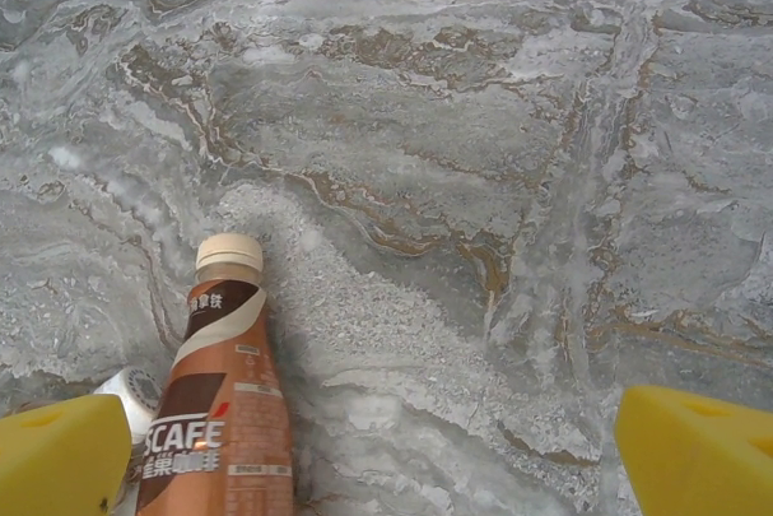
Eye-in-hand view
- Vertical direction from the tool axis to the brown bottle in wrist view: Down.
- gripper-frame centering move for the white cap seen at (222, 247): Left 7cm, then down 4cm.
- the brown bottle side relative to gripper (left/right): Left.
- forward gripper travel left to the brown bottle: 6cm.
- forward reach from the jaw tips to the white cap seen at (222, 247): 15cm.
